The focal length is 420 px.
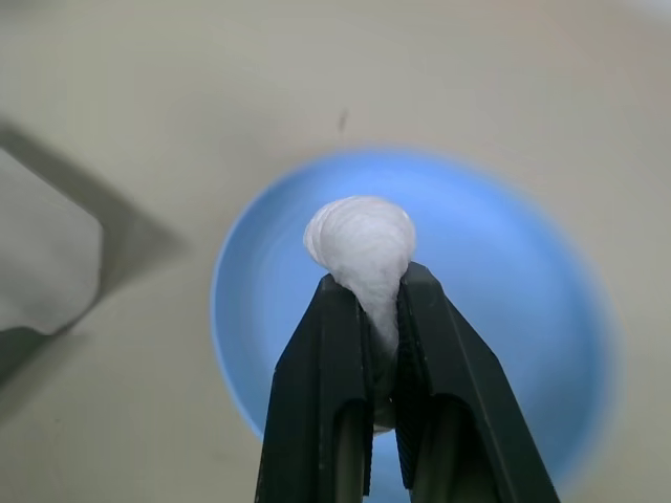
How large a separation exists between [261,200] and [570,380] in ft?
0.584

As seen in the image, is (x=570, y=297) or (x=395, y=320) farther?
(x=570, y=297)

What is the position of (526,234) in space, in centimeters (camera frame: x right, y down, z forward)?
(11.7, -1.0, 24.6)

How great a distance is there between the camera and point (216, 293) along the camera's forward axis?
192mm

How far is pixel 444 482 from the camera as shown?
65 millimetres

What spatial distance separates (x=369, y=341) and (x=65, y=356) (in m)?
0.191

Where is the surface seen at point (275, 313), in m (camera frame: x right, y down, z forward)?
(-0.027, 0.031, 0.208)

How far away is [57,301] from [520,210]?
10.33 inches

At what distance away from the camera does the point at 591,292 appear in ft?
0.718

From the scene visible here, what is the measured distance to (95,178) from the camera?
9.83 inches

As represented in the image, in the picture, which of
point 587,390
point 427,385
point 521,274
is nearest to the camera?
point 427,385

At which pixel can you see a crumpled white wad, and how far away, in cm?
(359, 238), 8.0 cm

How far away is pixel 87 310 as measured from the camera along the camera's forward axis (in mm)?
211

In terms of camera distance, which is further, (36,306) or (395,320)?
(36,306)

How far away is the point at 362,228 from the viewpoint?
8.1 centimetres

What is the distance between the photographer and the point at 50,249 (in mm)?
224

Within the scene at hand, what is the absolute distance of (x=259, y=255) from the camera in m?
0.218

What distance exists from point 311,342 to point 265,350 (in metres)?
0.137
